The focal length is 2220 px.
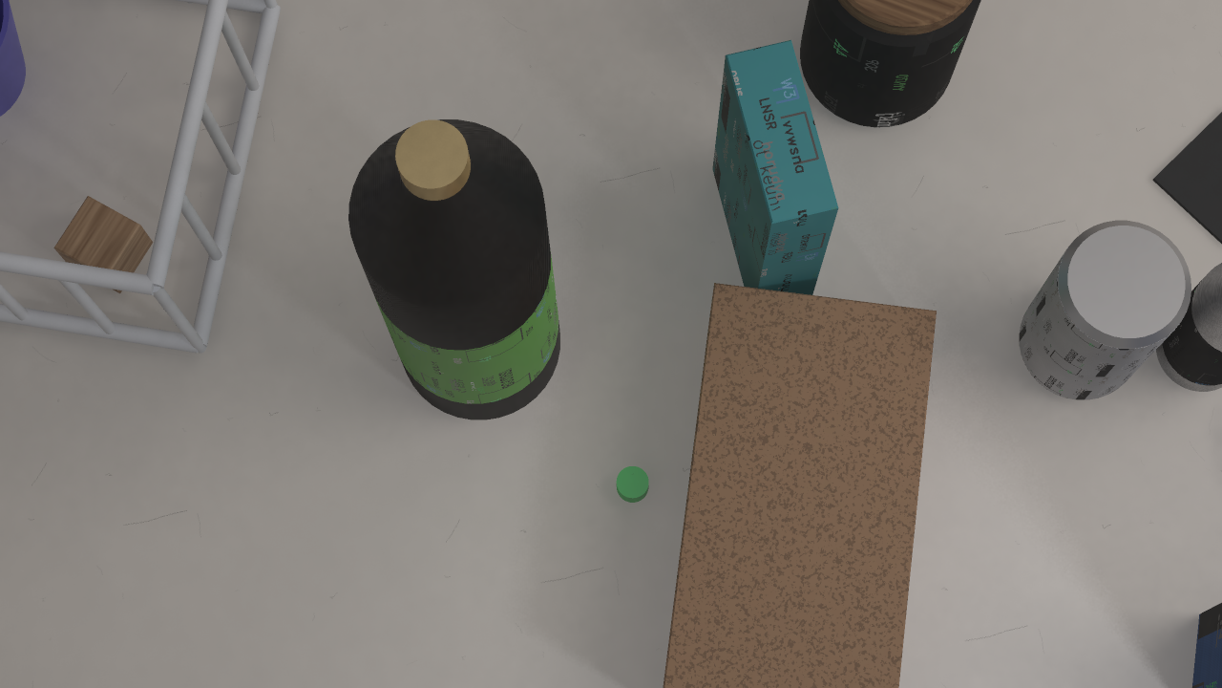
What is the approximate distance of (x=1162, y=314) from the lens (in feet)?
3.584

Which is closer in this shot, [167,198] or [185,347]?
[167,198]

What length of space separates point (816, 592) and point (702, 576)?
0.191ft

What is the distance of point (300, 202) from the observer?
48.76 inches

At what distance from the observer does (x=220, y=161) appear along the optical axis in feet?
4.084

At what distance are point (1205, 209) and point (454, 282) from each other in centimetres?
47.7

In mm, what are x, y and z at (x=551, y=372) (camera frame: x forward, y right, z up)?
(1203, -32, -15)

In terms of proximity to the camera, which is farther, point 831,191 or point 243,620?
point 243,620

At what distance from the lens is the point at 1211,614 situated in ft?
3.777

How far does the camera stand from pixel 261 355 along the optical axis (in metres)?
1.217

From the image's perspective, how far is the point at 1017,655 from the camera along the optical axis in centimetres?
117.3

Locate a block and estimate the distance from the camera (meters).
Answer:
[103, 239], 1.198 meters

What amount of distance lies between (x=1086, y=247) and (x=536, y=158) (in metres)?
0.317

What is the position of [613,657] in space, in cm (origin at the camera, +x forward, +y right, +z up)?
(117.5, 0.1, -16.6)

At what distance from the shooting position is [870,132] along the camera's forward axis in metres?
1.246

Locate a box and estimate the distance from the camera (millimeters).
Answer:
(772,171), 1060 millimeters

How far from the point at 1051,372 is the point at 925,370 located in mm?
76

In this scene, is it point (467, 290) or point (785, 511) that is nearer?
point (467, 290)

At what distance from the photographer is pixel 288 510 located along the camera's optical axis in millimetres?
1195
